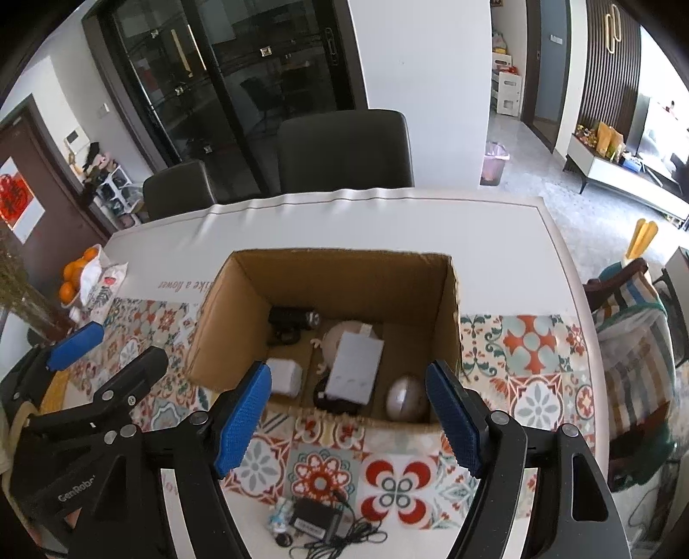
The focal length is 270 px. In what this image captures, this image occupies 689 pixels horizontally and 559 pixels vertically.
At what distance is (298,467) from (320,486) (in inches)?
1.49

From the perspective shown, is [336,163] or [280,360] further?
[336,163]

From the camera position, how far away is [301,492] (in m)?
0.260

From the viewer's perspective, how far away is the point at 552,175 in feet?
5.213

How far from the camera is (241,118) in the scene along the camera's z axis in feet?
3.935

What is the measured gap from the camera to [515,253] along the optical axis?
390 millimetres

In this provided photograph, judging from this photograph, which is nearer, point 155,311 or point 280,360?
point 280,360

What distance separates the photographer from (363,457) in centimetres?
27.6

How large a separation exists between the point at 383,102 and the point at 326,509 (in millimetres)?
1401

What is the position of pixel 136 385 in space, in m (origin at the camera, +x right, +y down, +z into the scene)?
(-0.103, 0.043, 0.092)

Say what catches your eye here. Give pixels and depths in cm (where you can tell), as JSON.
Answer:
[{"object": "white square charger", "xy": [284, 376], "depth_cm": 30.3}, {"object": "small figurine keychain", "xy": [280, 522]}, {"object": "grey mouse", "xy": [404, 397], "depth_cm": 27.3}, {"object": "open cardboard box", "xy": [450, 301]}, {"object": "white USB adapter", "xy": [355, 365], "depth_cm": 28.9}]

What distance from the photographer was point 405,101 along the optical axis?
979 mm

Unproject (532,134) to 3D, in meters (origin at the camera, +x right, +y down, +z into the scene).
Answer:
(2.060, -1.807, 2.012)

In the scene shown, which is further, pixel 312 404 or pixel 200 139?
pixel 200 139

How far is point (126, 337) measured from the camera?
0.441m

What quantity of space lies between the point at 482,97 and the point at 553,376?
125.4 cm

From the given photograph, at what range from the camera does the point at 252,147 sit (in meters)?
1.378

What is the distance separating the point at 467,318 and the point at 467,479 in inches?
8.59
